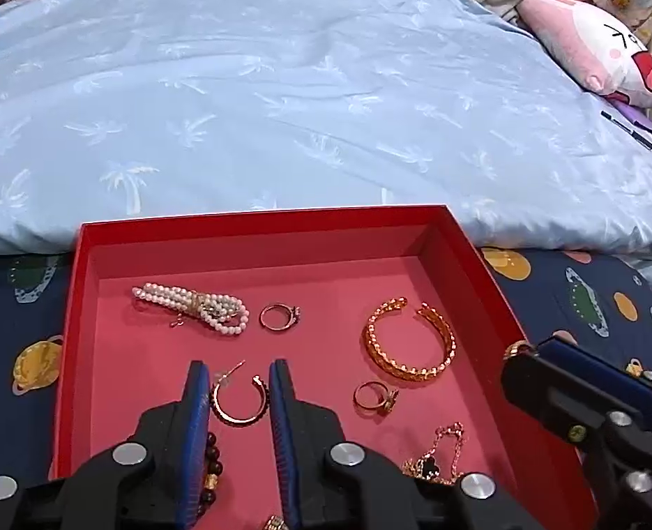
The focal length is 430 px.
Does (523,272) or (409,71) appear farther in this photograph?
(409,71)

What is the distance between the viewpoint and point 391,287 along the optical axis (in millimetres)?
292

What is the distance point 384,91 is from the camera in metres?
0.44

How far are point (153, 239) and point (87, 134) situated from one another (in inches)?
5.19

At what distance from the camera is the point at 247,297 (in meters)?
0.26

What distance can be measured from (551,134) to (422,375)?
0.42m

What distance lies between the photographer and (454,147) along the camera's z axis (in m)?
0.39

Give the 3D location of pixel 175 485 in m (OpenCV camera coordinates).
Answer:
(-0.027, 0.042, 0.070)

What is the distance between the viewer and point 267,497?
0.18 metres

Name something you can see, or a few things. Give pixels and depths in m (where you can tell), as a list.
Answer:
- gold hoop earring (237, 401)
- red tray (459, 254): 0.277 m

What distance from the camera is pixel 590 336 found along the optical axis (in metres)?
0.31

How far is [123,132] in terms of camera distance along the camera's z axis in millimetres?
297

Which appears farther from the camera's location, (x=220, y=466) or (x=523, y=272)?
(x=523, y=272)

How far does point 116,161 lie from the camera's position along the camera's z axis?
0.892 feet

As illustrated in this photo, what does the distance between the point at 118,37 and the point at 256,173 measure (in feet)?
1.09

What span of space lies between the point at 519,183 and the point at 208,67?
0.33 m

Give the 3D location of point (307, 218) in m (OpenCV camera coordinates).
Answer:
(-0.011, -0.028, 0.261)

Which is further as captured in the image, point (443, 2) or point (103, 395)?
point (443, 2)
